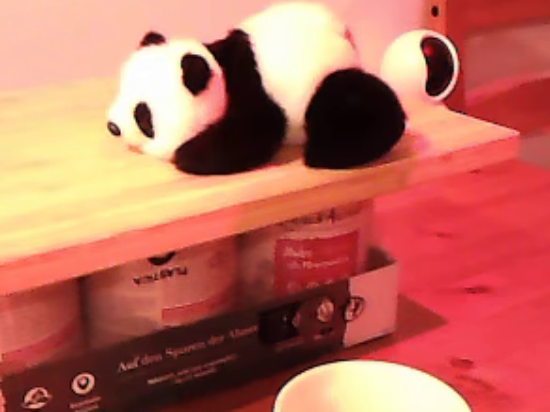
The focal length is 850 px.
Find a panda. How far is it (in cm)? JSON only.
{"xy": [217, 108], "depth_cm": 47.7}
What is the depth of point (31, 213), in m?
0.43
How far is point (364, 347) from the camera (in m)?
0.58
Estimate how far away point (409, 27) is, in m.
0.98
